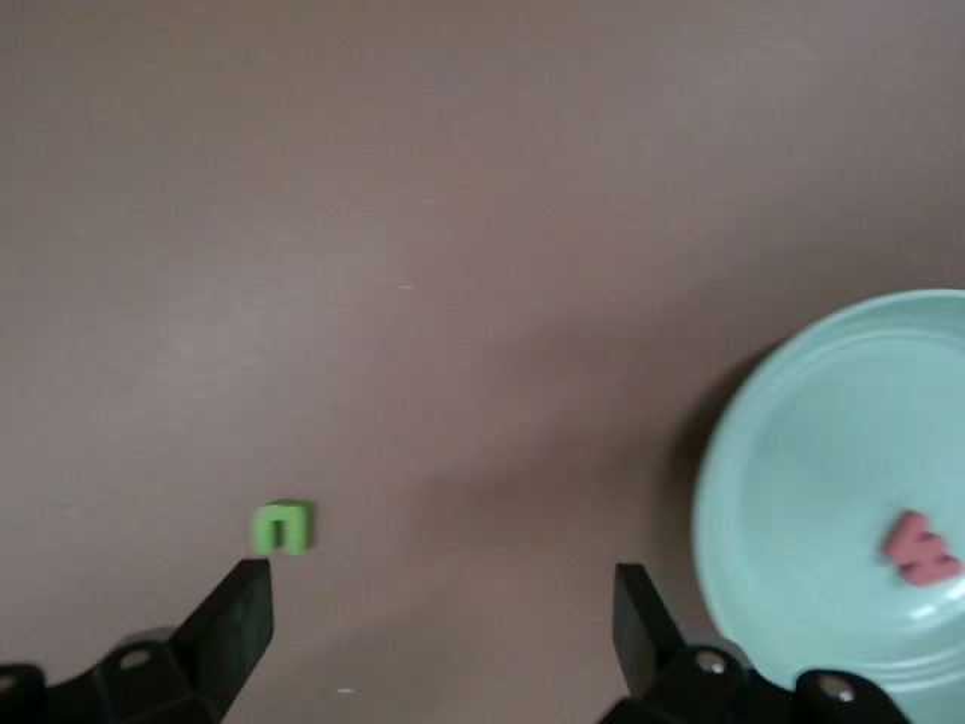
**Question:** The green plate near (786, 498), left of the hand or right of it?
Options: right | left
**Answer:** right

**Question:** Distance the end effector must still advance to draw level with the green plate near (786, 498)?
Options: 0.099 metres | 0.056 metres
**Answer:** 0.099 metres

